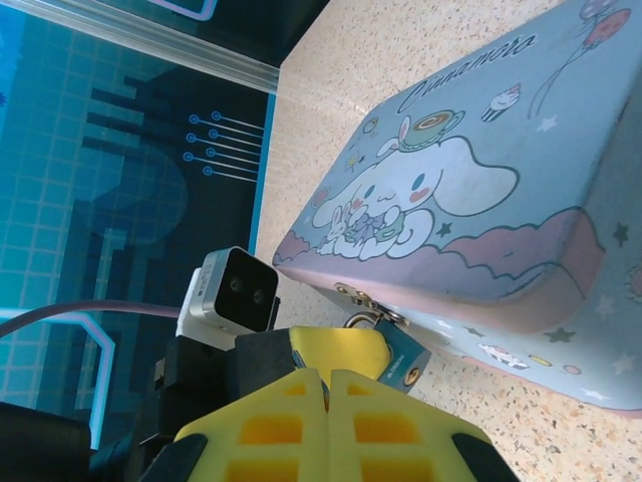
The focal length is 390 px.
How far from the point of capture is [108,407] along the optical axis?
0.648 meters

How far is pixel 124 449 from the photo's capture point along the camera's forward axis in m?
0.197

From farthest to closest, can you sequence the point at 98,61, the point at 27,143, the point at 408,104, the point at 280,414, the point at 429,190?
1. the point at 98,61
2. the point at 27,143
3. the point at 408,104
4. the point at 429,190
5. the point at 280,414

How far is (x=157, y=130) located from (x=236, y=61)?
7.84 inches

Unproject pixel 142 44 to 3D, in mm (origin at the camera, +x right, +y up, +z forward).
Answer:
(-317, 354, 687)

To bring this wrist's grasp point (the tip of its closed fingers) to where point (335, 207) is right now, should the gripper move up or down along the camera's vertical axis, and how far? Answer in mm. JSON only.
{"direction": "up", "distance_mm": 54}

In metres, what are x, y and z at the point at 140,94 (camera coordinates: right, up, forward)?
(-0.324, 0.268, 0.695)

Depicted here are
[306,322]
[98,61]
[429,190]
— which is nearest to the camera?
[429,190]

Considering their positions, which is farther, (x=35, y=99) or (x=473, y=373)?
(x=35, y=99)

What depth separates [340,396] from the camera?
76 millimetres

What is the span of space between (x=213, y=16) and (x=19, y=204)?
43.4cm

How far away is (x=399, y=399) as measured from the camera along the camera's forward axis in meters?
0.075

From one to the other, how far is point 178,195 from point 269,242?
21.8 centimetres

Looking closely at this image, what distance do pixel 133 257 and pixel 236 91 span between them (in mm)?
373

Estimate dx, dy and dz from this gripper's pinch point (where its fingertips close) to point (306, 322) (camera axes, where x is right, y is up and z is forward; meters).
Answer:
(-0.020, -0.057, 0.368)

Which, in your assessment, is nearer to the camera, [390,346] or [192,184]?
[390,346]

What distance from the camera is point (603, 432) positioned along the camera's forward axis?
172mm

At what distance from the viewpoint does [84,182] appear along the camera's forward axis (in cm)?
65.1

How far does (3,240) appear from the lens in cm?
59.9

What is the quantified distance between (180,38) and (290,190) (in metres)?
0.380

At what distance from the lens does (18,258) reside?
60.6cm

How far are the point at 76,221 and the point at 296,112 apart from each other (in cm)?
40.3

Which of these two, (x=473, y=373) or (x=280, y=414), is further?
(x=473, y=373)

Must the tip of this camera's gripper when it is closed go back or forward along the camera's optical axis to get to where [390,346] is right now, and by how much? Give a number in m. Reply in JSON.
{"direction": "forward", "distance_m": 0.064}

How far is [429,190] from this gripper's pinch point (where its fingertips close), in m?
0.079

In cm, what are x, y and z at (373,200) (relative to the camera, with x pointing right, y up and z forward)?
(2.2, 2.0, 17.3)

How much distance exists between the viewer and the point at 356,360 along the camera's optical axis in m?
0.152
